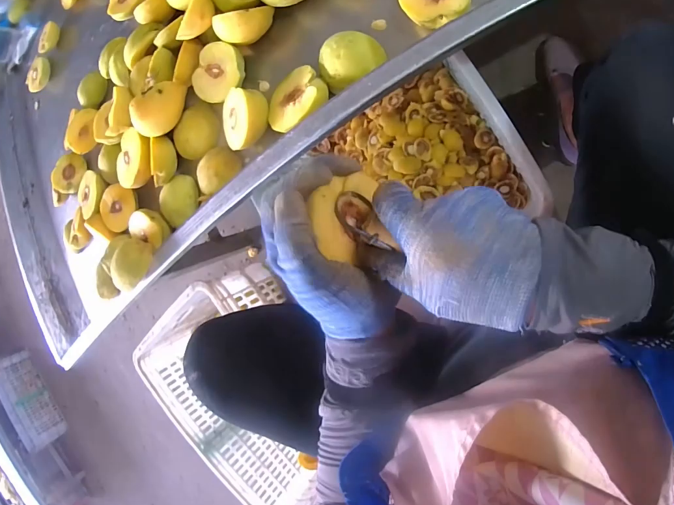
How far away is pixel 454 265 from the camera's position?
0.224 m

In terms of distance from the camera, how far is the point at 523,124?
65.4 centimetres

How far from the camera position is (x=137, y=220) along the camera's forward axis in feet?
1.516

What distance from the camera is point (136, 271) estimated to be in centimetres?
43.0

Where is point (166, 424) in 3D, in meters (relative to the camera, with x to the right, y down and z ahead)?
(-0.641, 0.610, 1.262)

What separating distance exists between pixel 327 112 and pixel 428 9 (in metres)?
0.127

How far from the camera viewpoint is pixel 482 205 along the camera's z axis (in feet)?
0.796

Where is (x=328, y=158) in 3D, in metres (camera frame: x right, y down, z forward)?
(-0.007, -0.065, 0.273)

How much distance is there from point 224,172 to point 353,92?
0.580 feet

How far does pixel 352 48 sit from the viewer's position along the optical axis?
1.080 feet

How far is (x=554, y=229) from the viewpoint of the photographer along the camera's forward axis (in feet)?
0.740

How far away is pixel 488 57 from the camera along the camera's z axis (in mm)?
643

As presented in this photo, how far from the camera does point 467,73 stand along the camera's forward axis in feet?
1.425

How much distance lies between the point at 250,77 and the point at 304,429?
0.398 m

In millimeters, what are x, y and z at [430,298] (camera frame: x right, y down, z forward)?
(58, 29, 245)
